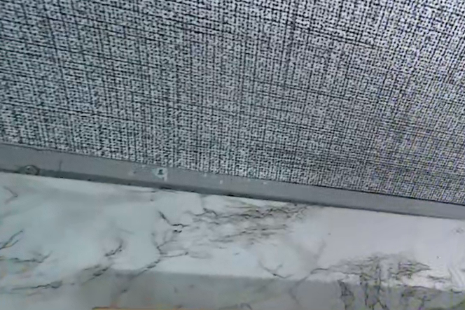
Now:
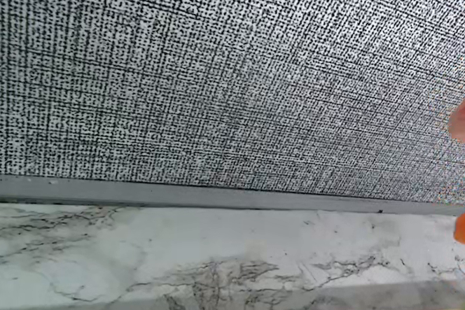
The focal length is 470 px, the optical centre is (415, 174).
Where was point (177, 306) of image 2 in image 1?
[347, 290]
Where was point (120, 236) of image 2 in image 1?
[308, 229]
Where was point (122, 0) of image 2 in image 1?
[319, 37]
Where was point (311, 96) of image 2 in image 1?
out of view
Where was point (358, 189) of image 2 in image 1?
out of view
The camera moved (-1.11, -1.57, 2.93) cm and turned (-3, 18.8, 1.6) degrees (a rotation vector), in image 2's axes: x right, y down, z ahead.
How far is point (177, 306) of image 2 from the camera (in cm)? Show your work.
In image 1: (347, 290)
Lens distortion: small, but non-square pixels can throw off triangulation
Estimated depth ≈ 41.1 cm
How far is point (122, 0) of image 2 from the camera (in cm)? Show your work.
In image 1: (319, 37)
Lens distortion: small, but non-square pixels can throw off triangulation
Estimated depth ≈ 33.8 cm
